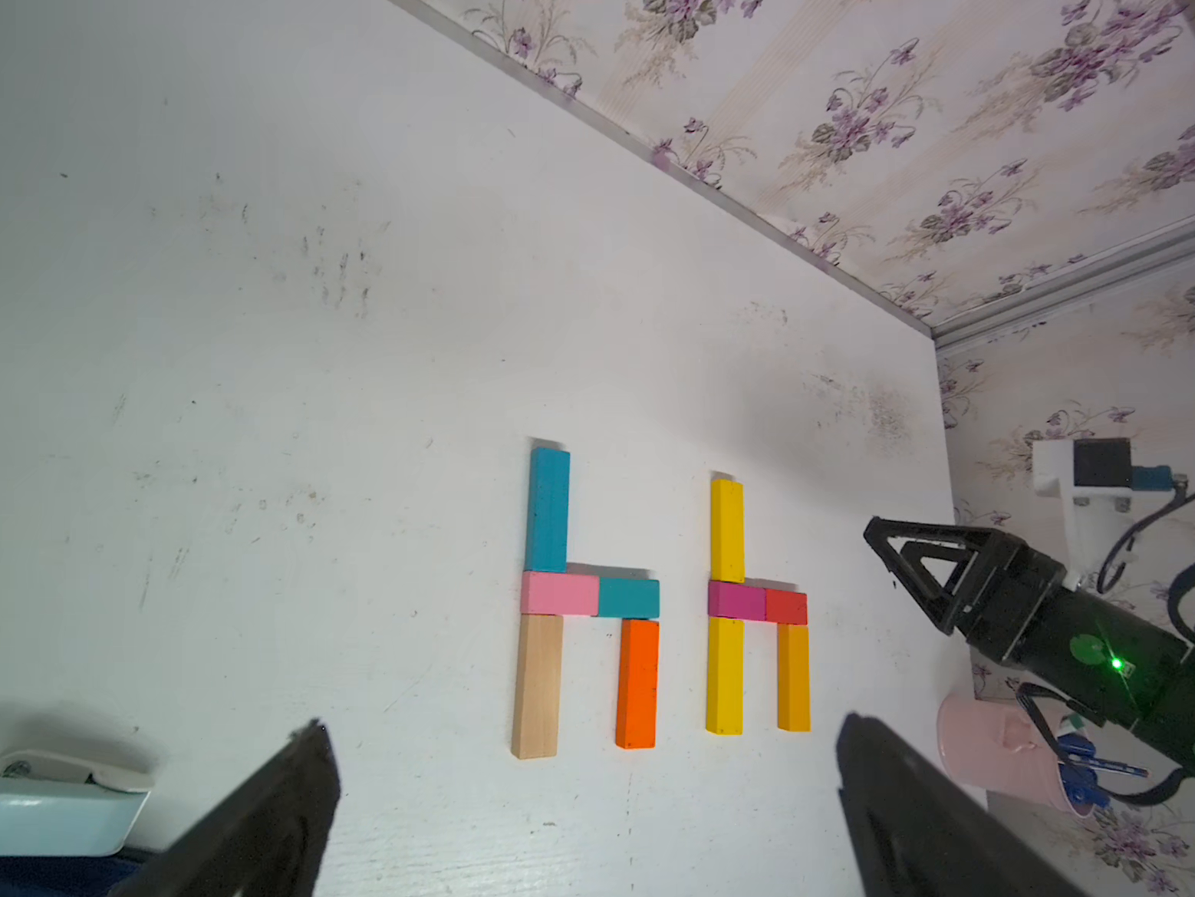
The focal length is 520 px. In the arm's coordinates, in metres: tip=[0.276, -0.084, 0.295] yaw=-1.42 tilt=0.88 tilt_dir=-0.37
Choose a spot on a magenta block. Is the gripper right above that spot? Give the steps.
Magenta block: pixel (739, 602)
Where the gripper would land: (368, 647)
Gap right in the image ≈ 0.312 m
Gap up in the image ≈ 0.024 m
Image right, in the arm's axes = (cos(yaw), sin(yaw)) = (cos(-1.42), sin(-1.42)) = (0.150, -0.989)
Image up, in the arm's axes = (-sin(yaw), cos(yaw)) = (0.989, 0.150)
Move = gap right × image right + gap up × image up = 0.312 × (0.150, -0.989) + 0.024 × (0.989, 0.150) = (0.071, -0.305) m
Goal = tip + move = (0.276, -0.084) + (0.071, -0.305) = (0.347, -0.389) m
Length of the move = √(0.071² + (-0.305)²) = 0.313 m
Lined up (within 0.02 m)? 0.313 ≥ 0.02, so no
